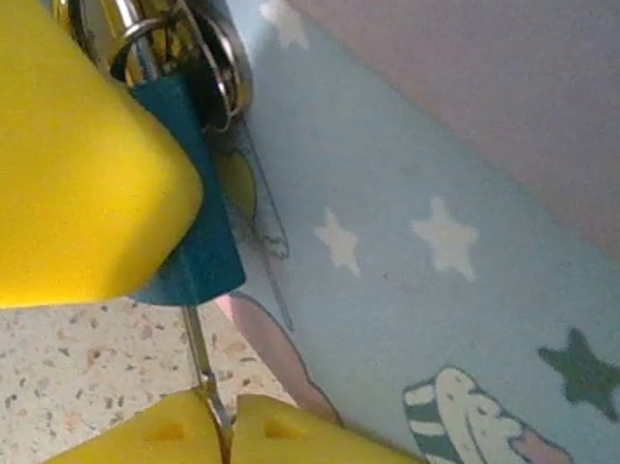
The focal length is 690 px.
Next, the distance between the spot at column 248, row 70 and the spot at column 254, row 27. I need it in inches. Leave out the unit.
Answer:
0.2
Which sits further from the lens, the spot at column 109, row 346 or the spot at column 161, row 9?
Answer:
spot at column 109, row 346
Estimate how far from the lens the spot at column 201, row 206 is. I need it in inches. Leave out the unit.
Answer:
2.9
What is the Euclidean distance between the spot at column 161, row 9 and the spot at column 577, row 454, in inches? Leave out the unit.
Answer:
2.3
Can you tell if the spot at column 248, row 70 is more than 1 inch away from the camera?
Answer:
Yep
